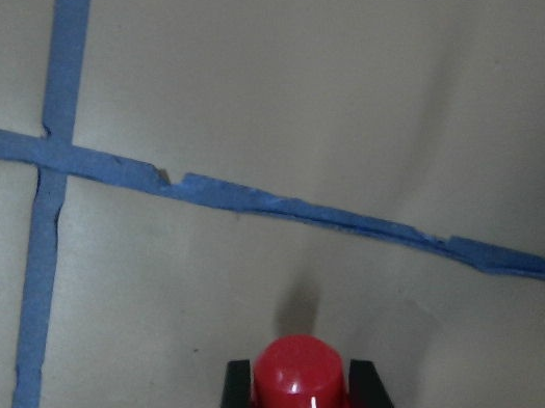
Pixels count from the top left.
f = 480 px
(1) Tell me the distance between the camera and the spot at pixel 6,148. Use mm.
Solution: Approx. 153 millimeters.
(2) Tell me the distance between the camera and the spot at pixel 533,382. Use mm.
Solution: Approx. 176 millimeters.
(3) Tell me the distance between the camera and the spot at pixel 132,222. Use mm.
Solution: Approx. 160 millimeters.
(4) Tell me the distance between the camera and the spot at pixel 419,331. Use mm.
Solution: Approx. 170 millimeters.
(5) Tell me the distance between the camera and the spot at pixel 7,189. Use mm.
Solution: Approx. 157 millimeters.
(6) Tell me the distance between the camera and the spot at pixel 218,192. Use mm.
Solution: Approx. 157 millimeters.
(7) Say the depth of the spot at pixel 293,294. Use mm.
Solution: Approx. 167 millimeters.
(8) How far is the spot at pixel 132,222 located from the spot at pixel 533,382 (mm)?
Solution: Approx. 154 millimeters.
